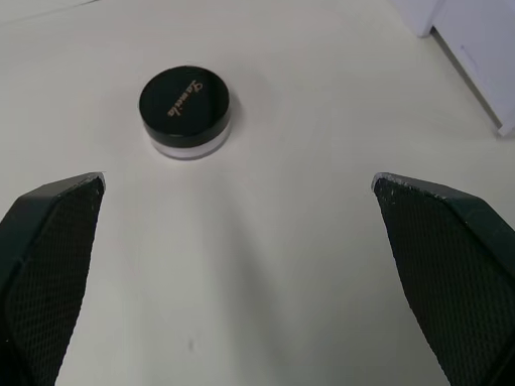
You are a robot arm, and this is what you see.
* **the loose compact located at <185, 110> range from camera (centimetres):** 23.7
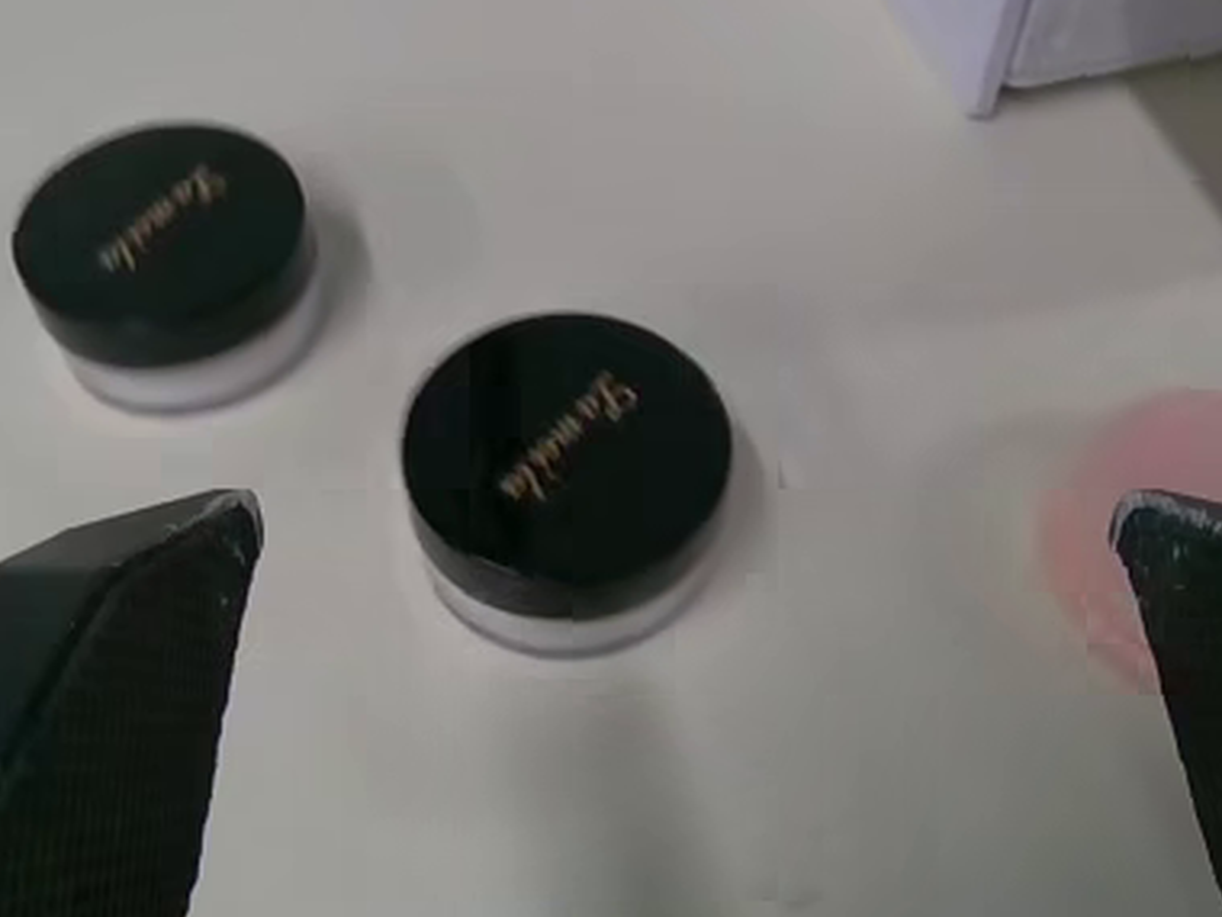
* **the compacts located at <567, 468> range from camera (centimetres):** 20.9
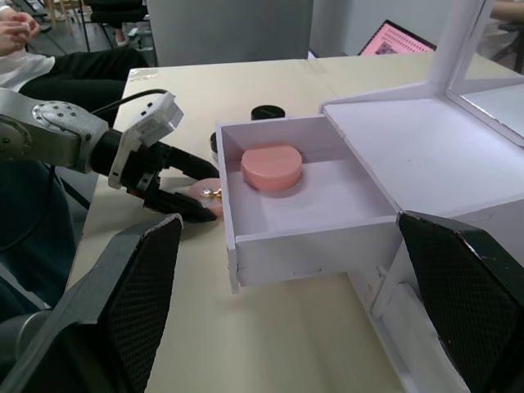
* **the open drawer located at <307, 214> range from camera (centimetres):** 24.8
